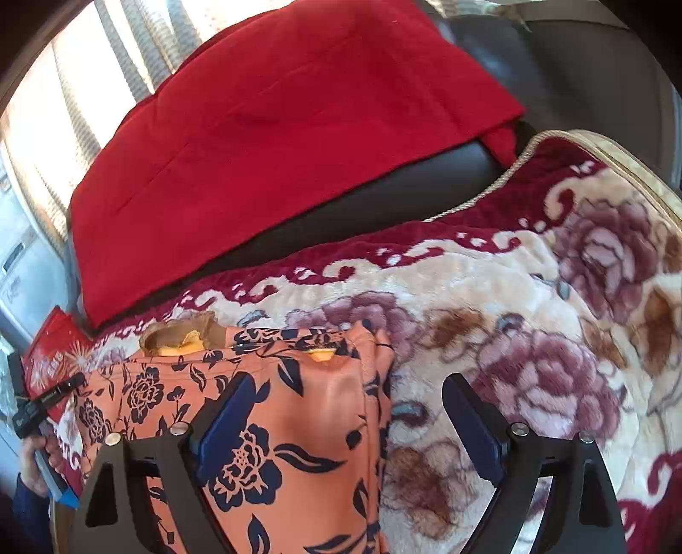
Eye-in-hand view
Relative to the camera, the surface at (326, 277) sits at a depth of 313mm.
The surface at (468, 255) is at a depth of 270mm.
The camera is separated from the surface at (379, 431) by 144mm.
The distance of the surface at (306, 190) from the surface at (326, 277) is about 171mm.
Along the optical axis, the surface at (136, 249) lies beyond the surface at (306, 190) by 89mm.
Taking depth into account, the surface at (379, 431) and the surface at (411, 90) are 429mm apart.
